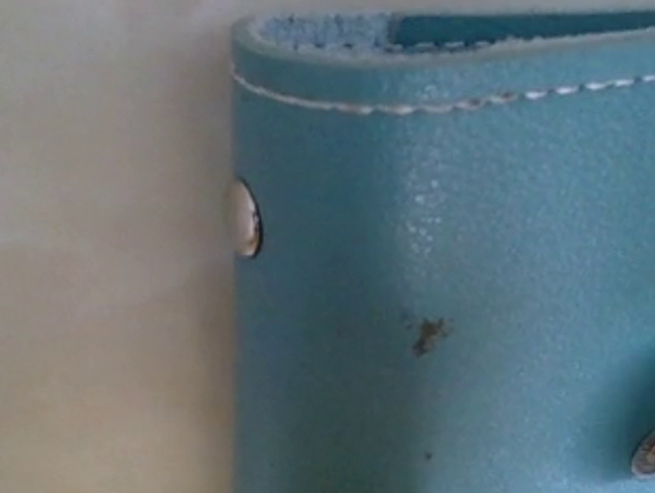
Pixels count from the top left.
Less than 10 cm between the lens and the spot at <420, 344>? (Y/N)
Y
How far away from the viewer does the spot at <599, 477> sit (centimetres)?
9.4 cm
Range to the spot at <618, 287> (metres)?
0.082 m
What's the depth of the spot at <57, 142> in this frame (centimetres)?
7.2 cm
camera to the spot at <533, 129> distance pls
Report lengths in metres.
0.069 m
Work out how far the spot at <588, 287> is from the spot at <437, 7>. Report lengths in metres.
0.031 m
